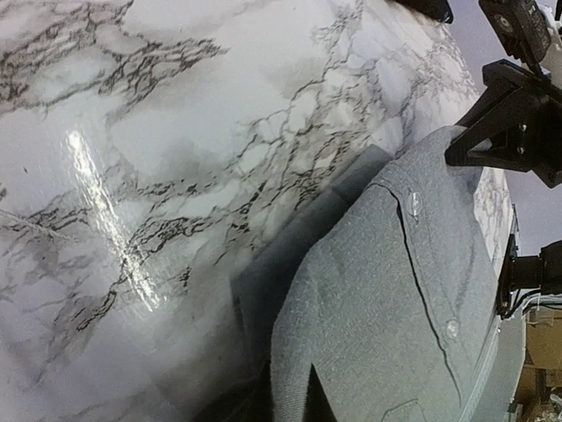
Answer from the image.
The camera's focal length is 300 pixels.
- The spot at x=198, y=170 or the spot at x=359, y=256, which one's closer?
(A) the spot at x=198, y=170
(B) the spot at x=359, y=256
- (A)
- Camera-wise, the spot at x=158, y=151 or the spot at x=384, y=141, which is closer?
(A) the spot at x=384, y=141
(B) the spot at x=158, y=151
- (B)
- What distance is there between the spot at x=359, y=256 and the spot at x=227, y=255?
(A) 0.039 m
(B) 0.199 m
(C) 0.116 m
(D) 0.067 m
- (D)
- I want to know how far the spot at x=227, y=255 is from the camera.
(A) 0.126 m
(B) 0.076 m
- (A)
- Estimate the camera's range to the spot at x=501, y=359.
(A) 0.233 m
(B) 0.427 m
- (B)
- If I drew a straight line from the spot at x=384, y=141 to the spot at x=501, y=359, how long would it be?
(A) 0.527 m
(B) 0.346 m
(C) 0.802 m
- (A)
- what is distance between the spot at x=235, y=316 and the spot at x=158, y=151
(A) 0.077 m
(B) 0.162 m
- (A)
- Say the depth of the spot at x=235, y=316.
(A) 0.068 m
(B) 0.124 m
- (B)
